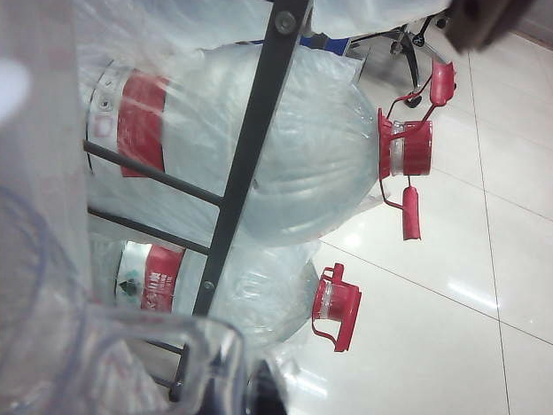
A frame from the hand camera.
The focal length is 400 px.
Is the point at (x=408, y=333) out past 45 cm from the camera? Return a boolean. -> true
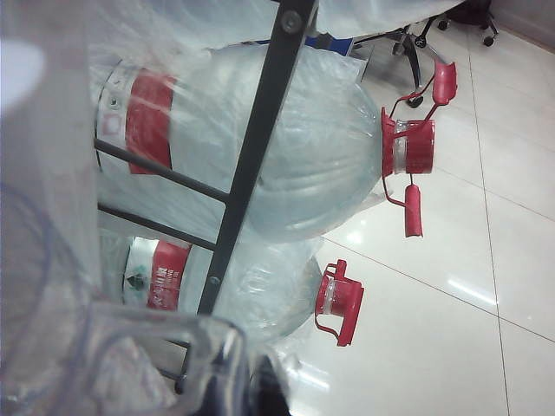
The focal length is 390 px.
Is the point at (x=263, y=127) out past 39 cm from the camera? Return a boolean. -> false
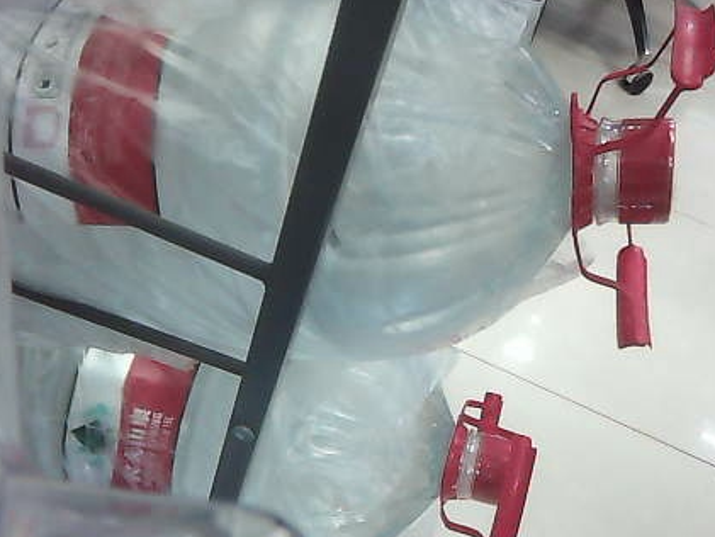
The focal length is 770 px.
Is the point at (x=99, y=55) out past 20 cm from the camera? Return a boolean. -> true
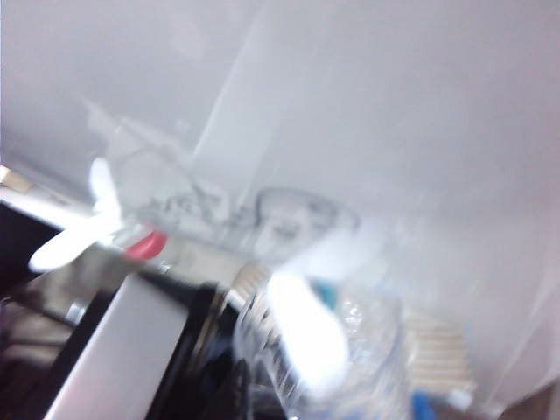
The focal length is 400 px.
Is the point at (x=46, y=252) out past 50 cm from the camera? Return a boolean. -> false
